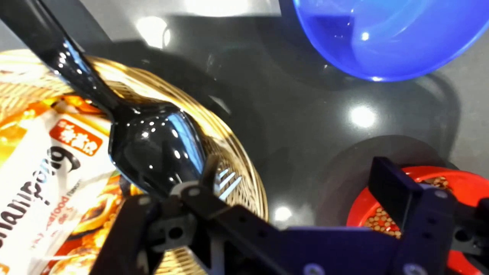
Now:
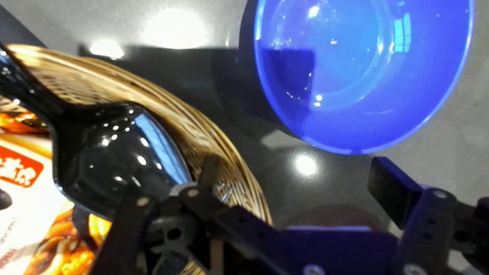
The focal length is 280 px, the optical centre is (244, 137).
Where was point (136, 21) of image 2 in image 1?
out of view
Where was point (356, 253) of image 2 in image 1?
on the gripper
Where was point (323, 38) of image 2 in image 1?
out of view
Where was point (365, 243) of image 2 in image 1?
on the gripper
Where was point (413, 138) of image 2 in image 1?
[467, 62]
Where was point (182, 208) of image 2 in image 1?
on the gripper
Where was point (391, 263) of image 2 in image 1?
on the gripper
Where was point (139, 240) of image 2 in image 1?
on the gripper
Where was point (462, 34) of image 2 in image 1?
out of view
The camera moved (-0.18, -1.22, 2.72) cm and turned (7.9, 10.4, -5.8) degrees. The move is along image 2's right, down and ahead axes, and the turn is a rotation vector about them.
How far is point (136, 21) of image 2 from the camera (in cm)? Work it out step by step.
In image 1: out of view, so can't triangulate
Estimated depth ≈ 17.7 cm
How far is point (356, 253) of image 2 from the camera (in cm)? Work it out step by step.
In image 1: it moves with the camera, so can't triangulate
Estimated depth ≈ 8.6 cm
